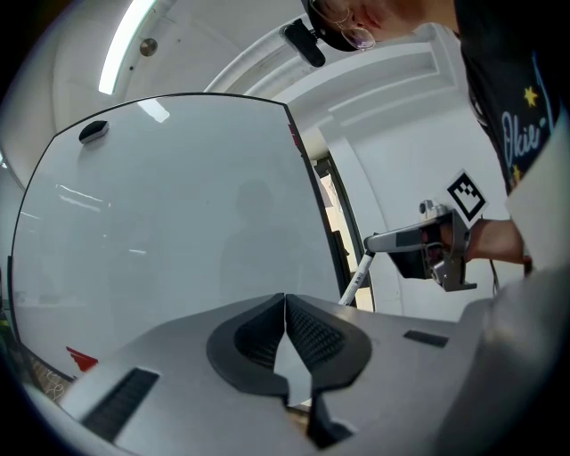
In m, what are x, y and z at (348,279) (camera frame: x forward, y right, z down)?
(0.300, 0.158, 0.128)

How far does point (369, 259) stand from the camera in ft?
0.599

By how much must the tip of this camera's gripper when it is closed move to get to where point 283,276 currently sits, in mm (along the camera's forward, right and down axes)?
(146, -10, 44)

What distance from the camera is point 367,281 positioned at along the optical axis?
0.666 metres

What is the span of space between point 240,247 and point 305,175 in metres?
0.255

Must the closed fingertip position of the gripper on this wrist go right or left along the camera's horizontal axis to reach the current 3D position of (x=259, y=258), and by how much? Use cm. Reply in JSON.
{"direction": "left", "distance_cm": 5.6}

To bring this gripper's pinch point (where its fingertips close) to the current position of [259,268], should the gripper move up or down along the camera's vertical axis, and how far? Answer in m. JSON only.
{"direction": "down", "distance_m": 0.025}

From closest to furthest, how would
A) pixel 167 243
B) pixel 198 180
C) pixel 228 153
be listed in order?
pixel 167 243, pixel 198 180, pixel 228 153

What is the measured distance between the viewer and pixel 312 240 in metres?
0.302

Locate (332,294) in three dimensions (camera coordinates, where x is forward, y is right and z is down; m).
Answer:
(0.281, 0.111, 0.155)

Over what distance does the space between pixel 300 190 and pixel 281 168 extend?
76mm

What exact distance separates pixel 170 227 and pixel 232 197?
5.35 inches

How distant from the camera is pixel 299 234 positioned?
0.296m

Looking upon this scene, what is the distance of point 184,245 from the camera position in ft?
0.683

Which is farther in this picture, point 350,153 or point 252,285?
point 350,153

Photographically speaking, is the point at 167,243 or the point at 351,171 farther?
the point at 351,171

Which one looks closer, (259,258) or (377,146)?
(259,258)

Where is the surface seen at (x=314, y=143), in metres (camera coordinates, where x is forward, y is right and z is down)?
(0.803, 0.202, -0.560)

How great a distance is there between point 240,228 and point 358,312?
23.4 centimetres

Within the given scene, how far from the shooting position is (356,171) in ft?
1.816

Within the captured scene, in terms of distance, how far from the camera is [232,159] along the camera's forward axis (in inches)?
11.47

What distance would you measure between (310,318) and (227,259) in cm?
19.6

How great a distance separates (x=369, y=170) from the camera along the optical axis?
0.553m

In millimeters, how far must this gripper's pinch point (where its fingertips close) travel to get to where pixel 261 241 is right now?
162

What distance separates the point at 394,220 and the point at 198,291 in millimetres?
699

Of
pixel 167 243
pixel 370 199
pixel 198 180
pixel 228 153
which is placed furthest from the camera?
pixel 370 199

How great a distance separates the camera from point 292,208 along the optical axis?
0.310 metres
